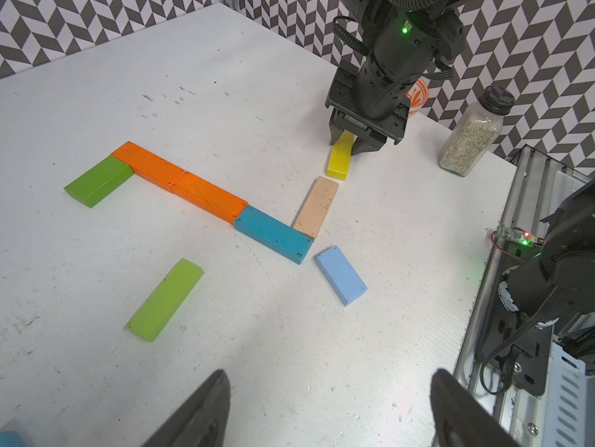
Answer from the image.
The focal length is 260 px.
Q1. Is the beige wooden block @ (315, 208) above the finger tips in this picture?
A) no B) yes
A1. B

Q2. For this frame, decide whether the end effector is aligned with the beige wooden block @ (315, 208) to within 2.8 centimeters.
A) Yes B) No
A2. B

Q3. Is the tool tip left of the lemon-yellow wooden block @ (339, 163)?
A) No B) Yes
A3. B

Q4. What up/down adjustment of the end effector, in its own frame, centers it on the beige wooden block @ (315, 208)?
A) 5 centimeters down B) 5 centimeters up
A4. A

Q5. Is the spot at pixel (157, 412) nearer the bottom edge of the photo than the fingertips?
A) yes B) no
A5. A

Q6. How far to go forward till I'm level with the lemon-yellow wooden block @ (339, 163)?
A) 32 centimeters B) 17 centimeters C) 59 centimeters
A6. A

